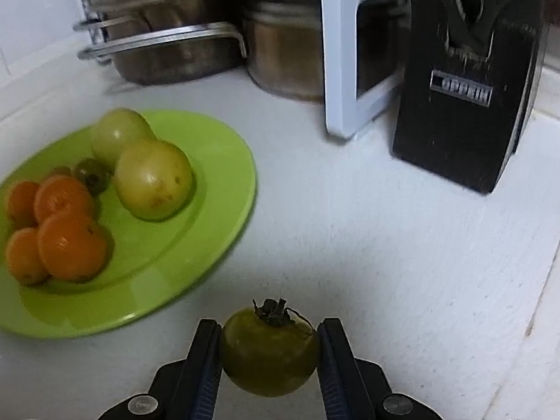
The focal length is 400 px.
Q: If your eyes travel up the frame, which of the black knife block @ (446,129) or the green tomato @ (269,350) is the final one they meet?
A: the black knife block
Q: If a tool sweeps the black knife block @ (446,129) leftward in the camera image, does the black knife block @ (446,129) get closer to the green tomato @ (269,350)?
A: yes
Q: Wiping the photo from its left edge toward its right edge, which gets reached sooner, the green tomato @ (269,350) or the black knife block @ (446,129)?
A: the green tomato
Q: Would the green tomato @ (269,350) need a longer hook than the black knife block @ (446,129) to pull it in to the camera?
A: no
